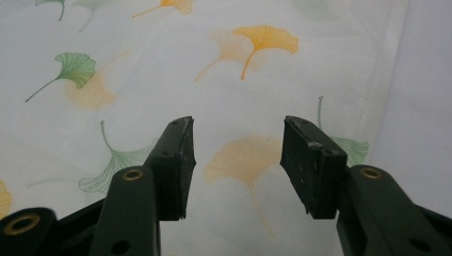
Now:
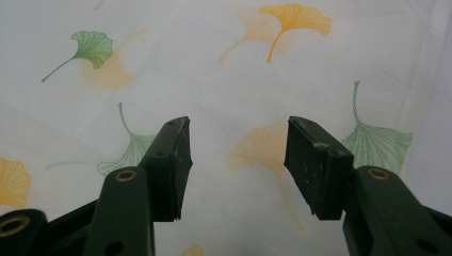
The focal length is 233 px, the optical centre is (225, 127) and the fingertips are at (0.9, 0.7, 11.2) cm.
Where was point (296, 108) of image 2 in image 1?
[268, 121]
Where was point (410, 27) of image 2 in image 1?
[367, 46]
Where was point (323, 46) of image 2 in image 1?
[291, 64]
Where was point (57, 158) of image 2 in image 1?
[38, 176]
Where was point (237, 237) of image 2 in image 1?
[211, 244]
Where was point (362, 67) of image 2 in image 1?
[326, 83]
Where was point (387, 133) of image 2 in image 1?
[346, 143]
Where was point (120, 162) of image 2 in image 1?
[101, 178]
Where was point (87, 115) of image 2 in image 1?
[70, 134]
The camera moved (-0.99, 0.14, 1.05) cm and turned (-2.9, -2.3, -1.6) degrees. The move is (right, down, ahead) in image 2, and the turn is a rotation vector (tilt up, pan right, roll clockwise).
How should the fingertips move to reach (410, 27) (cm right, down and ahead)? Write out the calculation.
Match in image 1: (367, 46)
Lens distortion: small
Corrected for the turn = (367, 46) rotated by (2.9, 2.3, 1.6) degrees = (386, 35)
Shift in x = 386 - 410 = -24 px
Pixels from centre = 386 - 225 = 161 px
Depth = (focal length * move right - pixels from centre * move ahead) / shift = (233 * (-0.99) - 161 * 1.05) / (-24) = (-230.67 - 169.05) / (-24) = -399.72 / (-24) = 16.7 cm
Right of the camera: about 13.5 cm
Down from the camera: about -7.3 cm
From the fingertips = (right, down, depth) - fingertips = (13.5, -7.3, 16.7) - (0.9, 0.7, 11.2) = (12.6, -8.0, 5.5) cm
Would closing now pinch that exact spot? no
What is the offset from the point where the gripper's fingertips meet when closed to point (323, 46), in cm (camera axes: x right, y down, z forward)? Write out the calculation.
Match in image 1: (291, 64)
Lens distortion: small
Corrected for the turn = (291, 64) rotated by (2.9, 2.3, 1.6) degrees = (304, 52)
Shift in x = 304 - 323 = -19 px
Pixels from centre = 304 - 225 = 79 px
Depth = (focal length * move right - pixels from centre * move ahead) / shift = (233 * (-0.99) - 79 * 1.05) / (-19) = (-230.67 - 82.95) / (-19) = -313.62 / (-19) = 16.5 cm
Right of the camera = (x - centre x) * depth / focal length = (323 - 225) * 16.5 / 233 = 6.9 cm
Down from the camera = (y - centre y) * depth / focal length = (46 - 127) * 16.5 / 233 = -5.7 cm
From the fingertips = (right, down, depth) - fingertips = (6.9, -5.7, 16.5) - (0.9, 0.7, 11.2) = (6.0, -6.4, 5.3) cm
Would closing now pinch that exact spot? no
